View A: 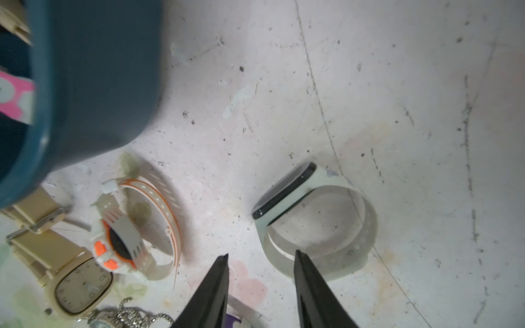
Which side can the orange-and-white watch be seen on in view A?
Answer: Left.
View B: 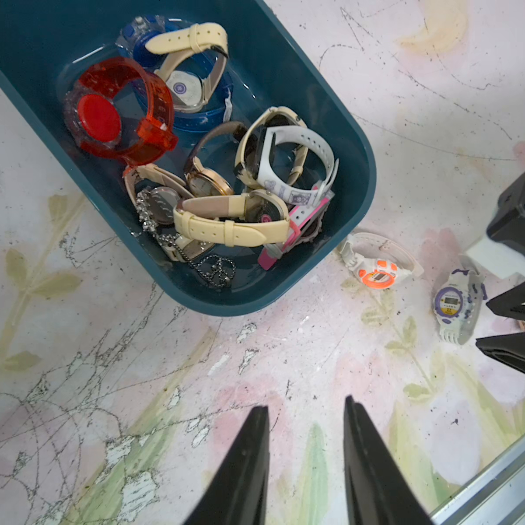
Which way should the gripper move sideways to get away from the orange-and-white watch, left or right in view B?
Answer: Left.
